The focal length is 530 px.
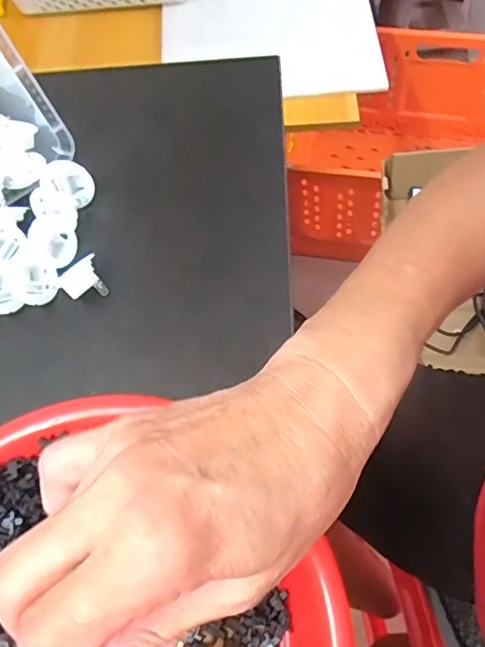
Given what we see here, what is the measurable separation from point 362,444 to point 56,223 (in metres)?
0.26

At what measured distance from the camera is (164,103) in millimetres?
414

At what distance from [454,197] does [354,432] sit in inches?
5.26

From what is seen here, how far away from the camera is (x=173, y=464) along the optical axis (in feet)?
0.55

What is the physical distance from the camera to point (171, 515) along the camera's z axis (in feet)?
0.51

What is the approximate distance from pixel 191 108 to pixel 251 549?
1.125 ft

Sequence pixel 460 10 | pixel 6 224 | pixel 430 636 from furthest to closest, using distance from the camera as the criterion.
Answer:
pixel 460 10
pixel 430 636
pixel 6 224

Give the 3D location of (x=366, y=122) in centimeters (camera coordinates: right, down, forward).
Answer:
(32.1, -51.7, 132.7)

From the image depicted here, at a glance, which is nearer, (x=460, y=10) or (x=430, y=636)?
(x=430, y=636)

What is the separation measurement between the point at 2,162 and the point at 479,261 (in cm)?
31.9

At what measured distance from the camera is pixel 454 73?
1119 mm

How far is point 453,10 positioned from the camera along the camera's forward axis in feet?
5.17

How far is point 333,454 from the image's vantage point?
0.18 metres

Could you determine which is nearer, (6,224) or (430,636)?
(6,224)

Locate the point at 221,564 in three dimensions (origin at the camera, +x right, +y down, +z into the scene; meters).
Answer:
(-0.005, 0.069, 0.158)

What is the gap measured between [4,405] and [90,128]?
0.658 feet

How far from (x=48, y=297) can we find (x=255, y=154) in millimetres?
175

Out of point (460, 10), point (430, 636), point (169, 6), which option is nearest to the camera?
point (430, 636)

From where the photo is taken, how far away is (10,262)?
1.171 ft

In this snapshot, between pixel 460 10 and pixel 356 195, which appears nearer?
pixel 356 195

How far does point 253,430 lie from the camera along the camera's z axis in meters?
0.18

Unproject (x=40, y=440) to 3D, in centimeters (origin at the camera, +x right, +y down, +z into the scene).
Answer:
(-10.3, 6.0, 29.3)

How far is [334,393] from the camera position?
0.620 ft
